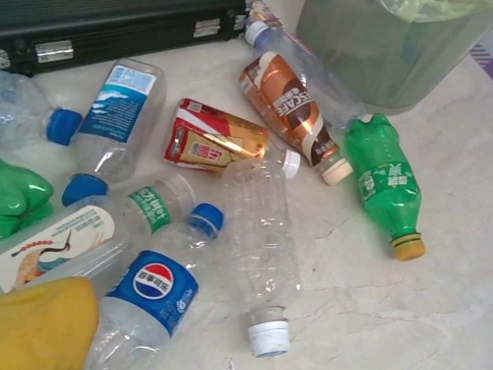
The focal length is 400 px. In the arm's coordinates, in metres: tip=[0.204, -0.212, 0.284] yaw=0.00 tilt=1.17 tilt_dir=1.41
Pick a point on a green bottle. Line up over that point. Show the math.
Green bottle: at (388, 192)
Going straight down, the gripper lands: below the image
Offset right in the image: about 0.175 m
Offset up in the image: about 0.188 m
Image right, in the arm's axes = (cos(yaw), sin(yaw)) = (cos(0.00), sin(0.00)) = (1.000, 0.000)
Image up, in the arm's axes = (-sin(yaw), cos(yaw)) = (0.000, 1.000)
Move = offset right * image right + offset up * image up = 0.175 * (1.000, 0.000) + 0.188 * (0.000, 1.000) = (0.175, 0.188) m
Target = tip + move = (0.204, -0.212) + (0.175, 0.188) = (0.379, -0.024) m
Distance to move = sqrt(0.175^2 + 0.188^2) = 0.257 m
Lined up to begin with (within 0.02 m)? 0.257 >= 0.02, so no
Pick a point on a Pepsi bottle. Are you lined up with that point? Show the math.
Pepsi bottle: at (150, 293)
Going straight down, the gripper lands: below the image
Offset right in the image: about -0.031 m
Offset up in the image: about 0.065 m
Image right, in the arm's axes = (cos(yaw), sin(yaw)) = (cos(0.00), sin(0.00)) = (1.000, 0.000)
Image up, in the arm's axes = (-sin(yaw), cos(yaw)) = (0.000, 1.000)
Move = offset right * image right + offset up * image up = -0.031 * (1.000, 0.000) + 0.065 * (0.000, 1.000) = (-0.031, 0.065) m
Target = tip + move = (0.204, -0.212) + (-0.031, 0.065) = (0.173, -0.147) m
Distance to move = sqrt((-0.031)^2 + 0.065^2) = 0.072 m
Lined up (within 0.02 m)? 0.072 >= 0.02, so no
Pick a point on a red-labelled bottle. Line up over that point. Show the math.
Red-labelled bottle: at (211, 139)
Going straight down, the gripper lands: below the image
Offset right in the image: about -0.006 m
Offset up in the image: about 0.207 m
Image right, in the arm's axes = (cos(yaw), sin(yaw)) = (cos(0.00), sin(0.00)) = (1.000, 0.000)
Image up, in the arm's axes = (-sin(yaw), cos(yaw)) = (0.000, 1.000)
Move = offset right * image right + offset up * image up = -0.006 * (1.000, 0.000) + 0.207 * (0.000, 1.000) = (-0.006, 0.207) m
Target = tip + move = (0.204, -0.212) + (-0.006, 0.207) = (0.198, -0.005) m
Distance to move = sqrt((-0.006)^2 + 0.207^2) = 0.207 m
Lined up to begin with (within 0.02 m)? 0.207 >= 0.02, so no
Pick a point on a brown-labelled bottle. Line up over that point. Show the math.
Brown-labelled bottle: at (293, 111)
Going straight down, the gripper lands: below the image
Offset right in the image: about 0.074 m
Offset up in the image: about 0.271 m
Image right, in the arm's axes = (cos(yaw), sin(yaw)) = (cos(0.00), sin(0.00)) = (1.000, 0.000)
Image up, in the arm's axes = (-sin(yaw), cos(yaw)) = (0.000, 1.000)
Move = offset right * image right + offset up * image up = 0.074 * (1.000, 0.000) + 0.271 * (0.000, 1.000) = (0.074, 0.271) m
Target = tip + move = (0.204, -0.212) + (0.074, 0.271) = (0.278, 0.059) m
Distance to move = sqrt(0.074^2 + 0.271^2) = 0.281 m
Lined up to begin with (within 0.02 m)? 0.281 >= 0.02, so no
